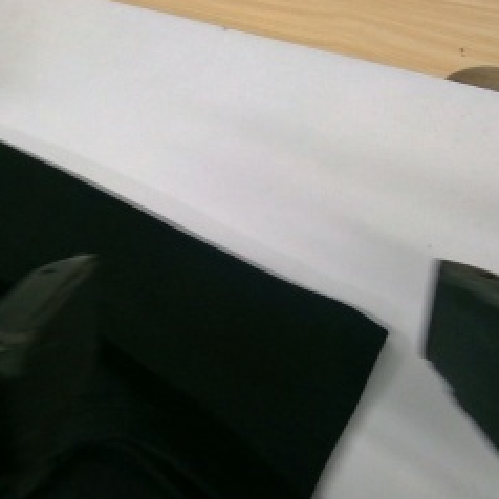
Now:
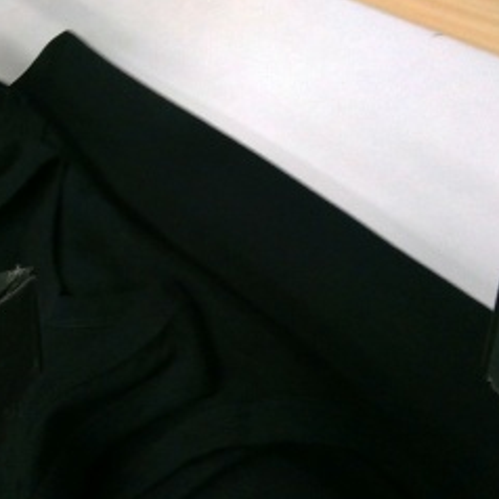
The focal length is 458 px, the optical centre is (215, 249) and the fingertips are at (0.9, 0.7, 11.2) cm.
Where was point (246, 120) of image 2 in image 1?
[60, 141]
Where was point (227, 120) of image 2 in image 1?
[41, 144]
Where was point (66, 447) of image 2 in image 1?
out of view
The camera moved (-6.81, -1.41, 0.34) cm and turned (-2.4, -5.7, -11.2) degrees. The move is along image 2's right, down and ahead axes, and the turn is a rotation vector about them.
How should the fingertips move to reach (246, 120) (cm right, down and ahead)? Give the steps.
Match in image 1: (60, 141)
Lens distortion: small
Corrected for the turn = (60, 141) rotated by (2.4, 5.7, 11.2) degrees = (133, 100)
Parallax in x = 133 - 246 = -113 px
Pixels from centre = 133 - 215 = -82 px
Depth = (focal length · move right - pixels from centre · move ahead) / parallax = (458 · (-6.81) - (-82) · 0.34) / (-113) = (-3118.98 - (-27.88)) / (-113) = -3091.1 / (-113) = 27.4 cm
Right of the camera = (x - centre x) · depth / focal length = (246 - 215) · 27.4 / 458 = 1.9 cm
Down from the camera = (y - centre y) · depth / focal length = (120 - 249) · 27.4 / 458 = -7.7 cm
Offset = (right, down, depth) - fingertips = (1.9, -7.7, 27.4) - (0.9, 0.7, 11.2) = (1.0, -8.4, 16.2) cm
Between the fingers? no
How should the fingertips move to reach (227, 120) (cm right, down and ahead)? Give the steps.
Match in image 1: (41, 144)
Lens distortion: small
Corrected for the turn = (41, 144) rotated by (2.4, 5.7, 11.2) degrees = (114, 100)
Parallax in x = 114 - 227 = -113 px
Pixels from centre = 114 - 215 = -101 px
Depth = (focal length · move right - pixels from centre · move ahead) / parallax = (458 · (-6.81) - (-101) · 0.34) / (-113) = (-3118.98 - (-34.34)) / (-113) = -3084.64 / (-113) = 27.3 cm
Right of the camera = (x - centre x) · depth / focal length = (227 - 215) · 27.3 / 458 = 0.7 cm
Down from the camera = (y - centre y) · depth / focal length = (120 - 249) · 27.3 / 458 = -7.7 cm
Offset = (right, down, depth) - fingertips = (0.7, -7.7, 27.3) - (0.9, 0.7, 11.2) = (-0.2, -8.4, 16.1) cm
Between the fingers? no
